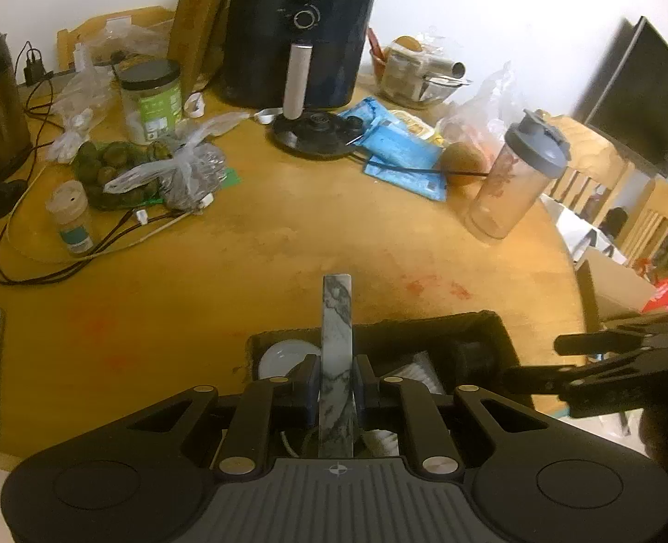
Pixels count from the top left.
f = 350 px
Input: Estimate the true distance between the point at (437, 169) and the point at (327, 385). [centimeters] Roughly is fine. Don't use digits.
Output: Thirty-eight centimetres
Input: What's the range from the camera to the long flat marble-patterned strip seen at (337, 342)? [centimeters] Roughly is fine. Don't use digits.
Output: Thirteen centimetres
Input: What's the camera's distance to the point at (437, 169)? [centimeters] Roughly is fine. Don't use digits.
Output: Forty-three centimetres
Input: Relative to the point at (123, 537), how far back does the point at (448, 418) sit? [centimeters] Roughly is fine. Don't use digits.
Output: Five centimetres
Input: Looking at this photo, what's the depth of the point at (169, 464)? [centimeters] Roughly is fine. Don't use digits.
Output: Six centimetres
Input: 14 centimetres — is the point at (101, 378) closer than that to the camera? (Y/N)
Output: N
